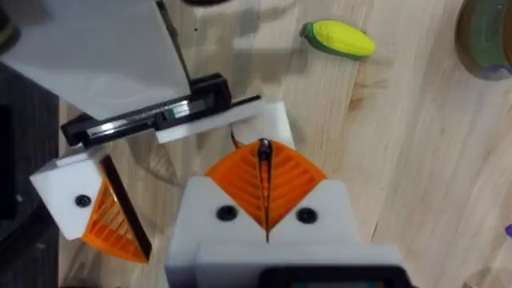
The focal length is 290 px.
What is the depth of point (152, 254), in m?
0.419
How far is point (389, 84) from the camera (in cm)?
38.9
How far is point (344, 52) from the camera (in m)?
0.346
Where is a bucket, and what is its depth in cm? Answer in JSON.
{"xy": [488, 36], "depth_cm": 32.9}
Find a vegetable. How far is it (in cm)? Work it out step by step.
Position in the image: (340, 37)
Edge pixels: (301, 28), (374, 49)
Apparent size = sqrt((374 - 301)**2 + (49 - 28)**2) = 76 px
True size ~ 9.2 cm
Distance from the camera = focal length * true size / apparent size = 290 * 9.2 / 76 = 35.1 cm
